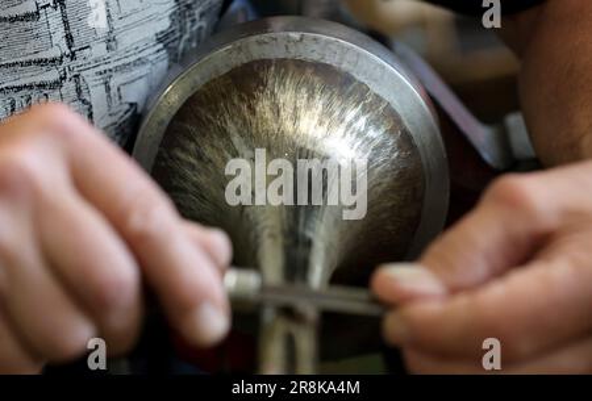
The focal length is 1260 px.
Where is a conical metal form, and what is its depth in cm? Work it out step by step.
Position in the image: (294, 129)
Endpoints: (217, 42), (372, 266)
Span in the image = sqrt((372 - 217)**2 + (266 - 42)**2) = 272 px
Actual span ~ 9.5 cm
Distance = focal length * actual span / span in the image = 1260 * 9.5 / 272 = 44.0 cm
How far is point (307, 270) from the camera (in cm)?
36.8
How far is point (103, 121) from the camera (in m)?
0.477
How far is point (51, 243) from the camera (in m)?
0.329
